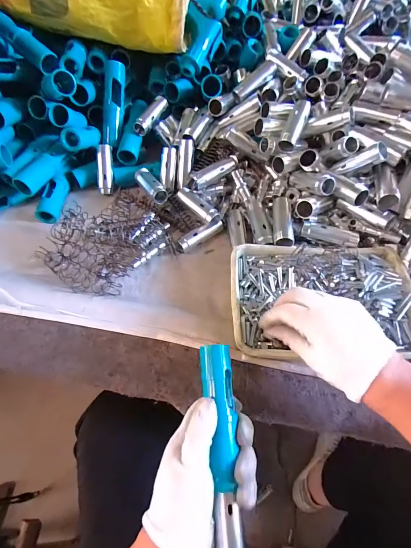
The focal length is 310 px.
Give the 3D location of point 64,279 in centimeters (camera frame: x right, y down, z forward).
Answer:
(-17.2, 0.7, 37.6)

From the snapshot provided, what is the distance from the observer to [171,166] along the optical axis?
1.482 ft

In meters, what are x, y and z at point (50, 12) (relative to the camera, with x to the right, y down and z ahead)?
(-0.212, -0.359, 0.422)

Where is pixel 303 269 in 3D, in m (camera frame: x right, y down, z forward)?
(0.116, -0.005, 0.365)

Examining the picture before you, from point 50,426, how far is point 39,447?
69 mm

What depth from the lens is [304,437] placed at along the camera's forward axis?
842mm

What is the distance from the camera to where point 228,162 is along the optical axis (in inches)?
17.29

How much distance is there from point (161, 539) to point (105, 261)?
11.18 inches

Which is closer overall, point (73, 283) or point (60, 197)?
point (73, 283)

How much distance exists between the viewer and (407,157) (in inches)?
15.75

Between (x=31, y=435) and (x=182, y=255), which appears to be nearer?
(x=182, y=255)

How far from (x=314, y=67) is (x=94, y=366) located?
1.666 feet

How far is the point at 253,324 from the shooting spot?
1.108 feet

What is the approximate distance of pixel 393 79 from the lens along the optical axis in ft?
1.333

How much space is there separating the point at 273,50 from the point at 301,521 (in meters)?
0.981

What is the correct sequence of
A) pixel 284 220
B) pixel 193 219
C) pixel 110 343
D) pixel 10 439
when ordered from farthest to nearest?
1. pixel 10 439
2. pixel 193 219
3. pixel 284 220
4. pixel 110 343

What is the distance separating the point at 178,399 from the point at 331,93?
1.453 feet

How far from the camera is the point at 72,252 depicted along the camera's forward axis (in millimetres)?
404

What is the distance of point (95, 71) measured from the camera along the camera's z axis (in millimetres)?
474

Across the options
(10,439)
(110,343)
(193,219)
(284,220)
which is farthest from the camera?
(10,439)

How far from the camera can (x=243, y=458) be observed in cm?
26.1

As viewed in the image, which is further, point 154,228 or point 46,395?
point 46,395

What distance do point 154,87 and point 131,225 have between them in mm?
254
